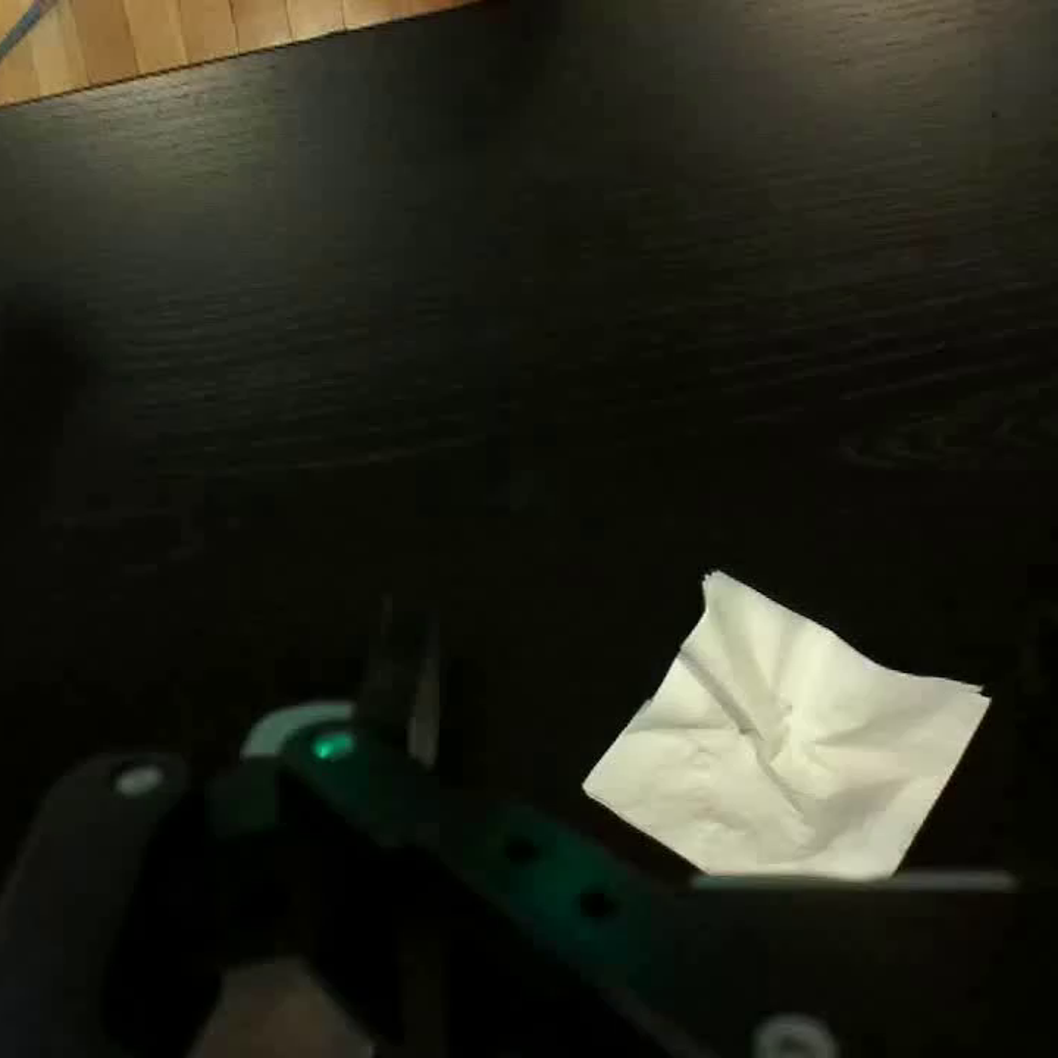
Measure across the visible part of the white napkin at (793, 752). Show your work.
Real size ~ 15.5 cm
Edge pixels: (664, 678), (920, 825)
Apparent size = sqrt((920 - 664)**2 + (825 - 678)**2) = 295 px
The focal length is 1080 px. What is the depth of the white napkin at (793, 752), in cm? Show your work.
Depth = focal length * real size / apparent size = 1080 * 15.5 / 295 = 56.7 cm
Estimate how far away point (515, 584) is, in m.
0.580
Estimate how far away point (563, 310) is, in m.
0.543
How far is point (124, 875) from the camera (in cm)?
9.4
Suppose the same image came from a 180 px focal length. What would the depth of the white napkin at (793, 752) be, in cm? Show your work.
Depth = focal length * real size / apparent size = 180 * 15.5 / 295 = 9.5 cm
